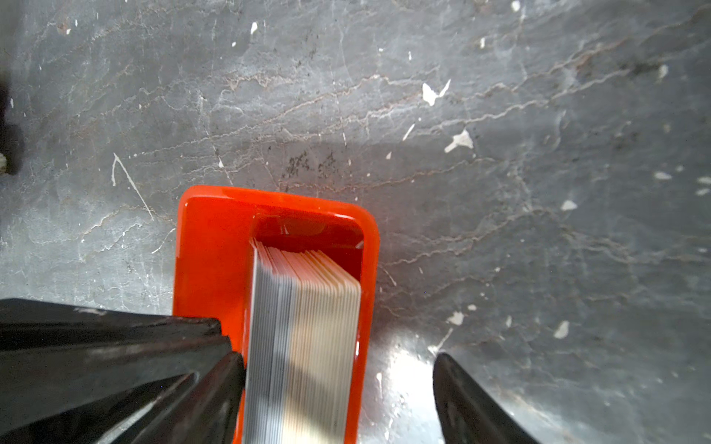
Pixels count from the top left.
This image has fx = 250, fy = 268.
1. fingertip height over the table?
About 1.4 in
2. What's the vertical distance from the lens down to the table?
About 4.8 in
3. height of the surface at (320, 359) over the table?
About 1.8 in
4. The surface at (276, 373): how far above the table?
About 1.9 in
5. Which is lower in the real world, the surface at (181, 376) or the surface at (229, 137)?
The surface at (229, 137)
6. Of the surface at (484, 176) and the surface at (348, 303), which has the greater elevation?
The surface at (348, 303)
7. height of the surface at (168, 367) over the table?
About 2.4 in
